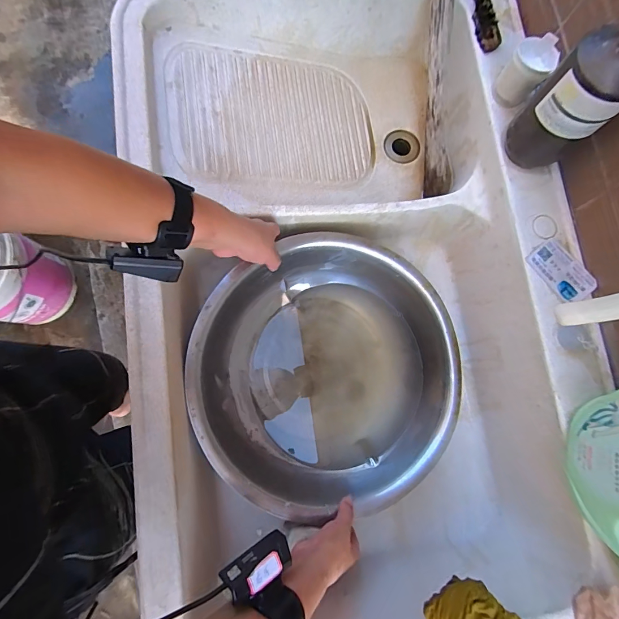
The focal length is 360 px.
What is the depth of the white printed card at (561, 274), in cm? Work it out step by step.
Edge pixels: (537, 245), (585, 299)
Real size ≈ 9.7 cm
Size in pixels = √((585 - 537)² + (299 - 245)²) = 72 px
Depth = focal length × real size / size in pixels = 360 × 9.7 / 72 = 48.5 cm
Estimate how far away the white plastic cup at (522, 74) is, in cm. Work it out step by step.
Edge pixels: (557, 37), (496, 99)
Real size ≈ 11.8 cm
Size in pixels = √((557 - 496)² + (99 - 37)²) = 87 px
Depth = focal length × real size / size in pixels = 360 × 11.8 / 87 = 48.8 cm
